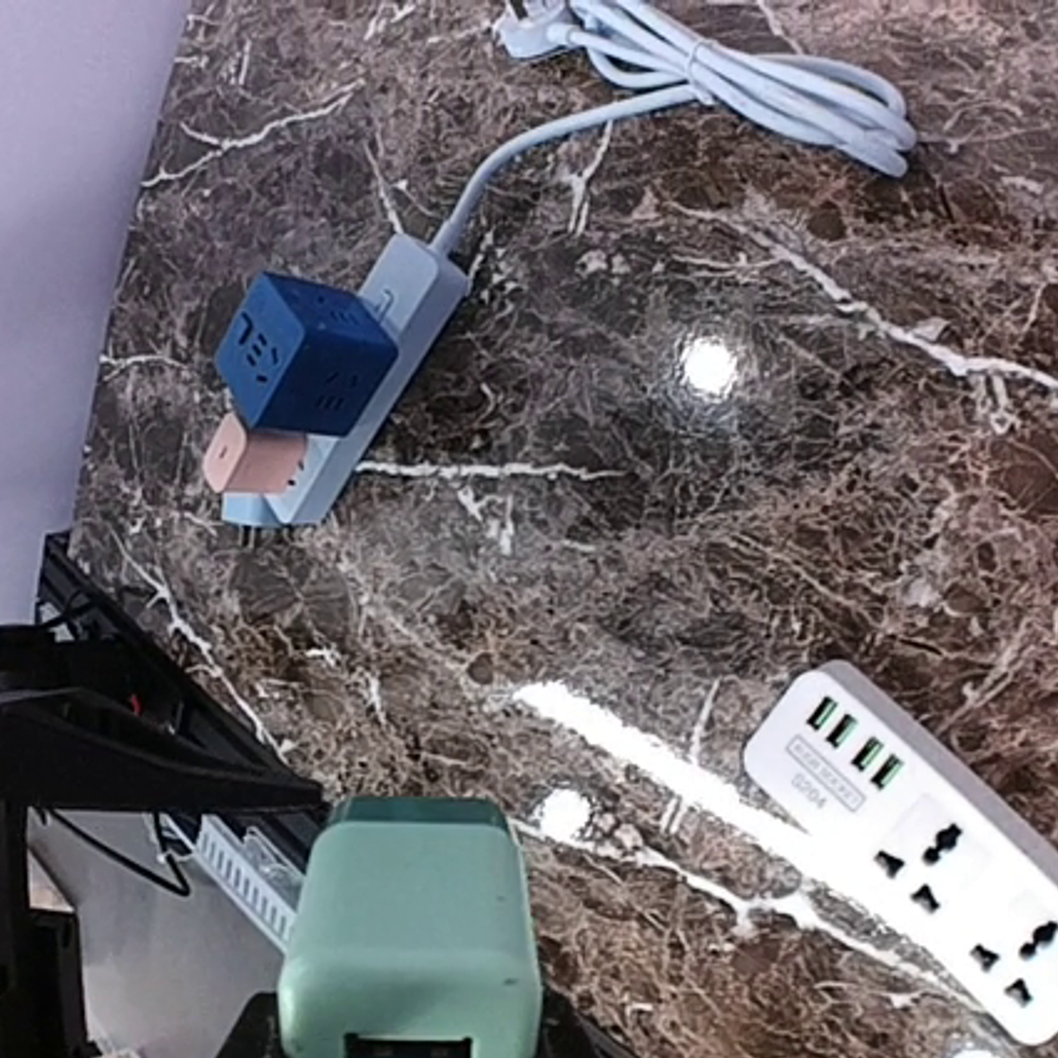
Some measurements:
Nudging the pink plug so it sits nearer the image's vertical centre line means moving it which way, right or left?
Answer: Right.
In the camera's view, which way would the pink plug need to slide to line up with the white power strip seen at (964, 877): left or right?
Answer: Right.
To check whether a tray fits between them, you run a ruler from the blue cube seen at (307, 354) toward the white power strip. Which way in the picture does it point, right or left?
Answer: Right.
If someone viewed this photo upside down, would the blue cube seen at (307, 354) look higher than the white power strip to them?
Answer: No.
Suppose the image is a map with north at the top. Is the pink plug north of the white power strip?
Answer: Yes.
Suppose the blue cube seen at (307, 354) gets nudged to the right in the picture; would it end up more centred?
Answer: Yes.
